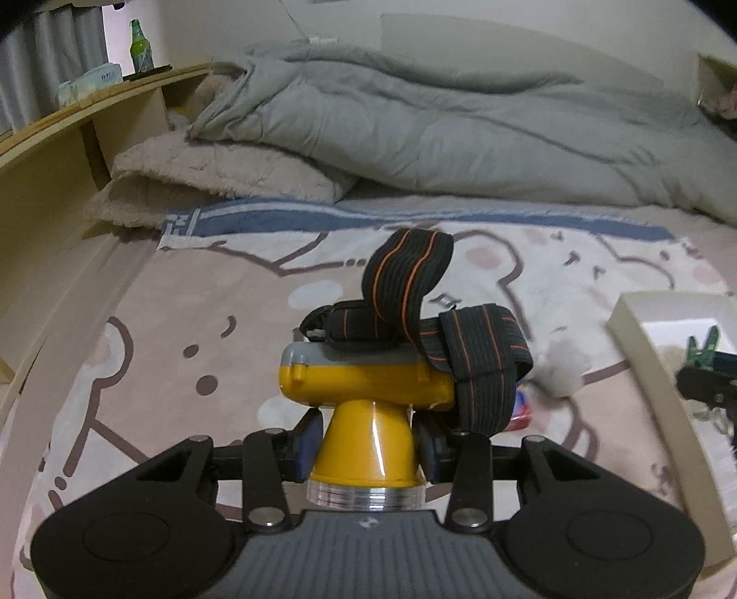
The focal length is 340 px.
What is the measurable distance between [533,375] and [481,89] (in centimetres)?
82.3

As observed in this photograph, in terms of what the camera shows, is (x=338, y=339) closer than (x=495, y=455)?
No

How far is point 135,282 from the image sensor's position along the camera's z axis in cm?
37.7

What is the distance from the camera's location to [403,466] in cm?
11.3

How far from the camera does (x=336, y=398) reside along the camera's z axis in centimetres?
12.5

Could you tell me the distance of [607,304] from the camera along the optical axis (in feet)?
1.229

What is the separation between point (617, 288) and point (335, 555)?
508mm

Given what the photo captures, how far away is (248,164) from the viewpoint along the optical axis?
1.583ft

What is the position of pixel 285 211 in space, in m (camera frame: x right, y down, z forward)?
(-0.128, -0.195, 0.494)

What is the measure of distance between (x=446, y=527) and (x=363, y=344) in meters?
0.076

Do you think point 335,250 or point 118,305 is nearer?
point 118,305

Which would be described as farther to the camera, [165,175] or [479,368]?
[165,175]

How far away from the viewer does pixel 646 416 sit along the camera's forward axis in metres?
0.261

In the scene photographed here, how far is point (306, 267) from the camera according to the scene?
441mm

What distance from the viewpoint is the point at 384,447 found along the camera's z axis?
0.114 m

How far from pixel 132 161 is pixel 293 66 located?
337mm

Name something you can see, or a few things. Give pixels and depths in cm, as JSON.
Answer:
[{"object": "yellow headlamp", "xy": [368, 382], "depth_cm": 12.1}]

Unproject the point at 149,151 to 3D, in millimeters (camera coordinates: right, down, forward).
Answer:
(-375, -319, 436)
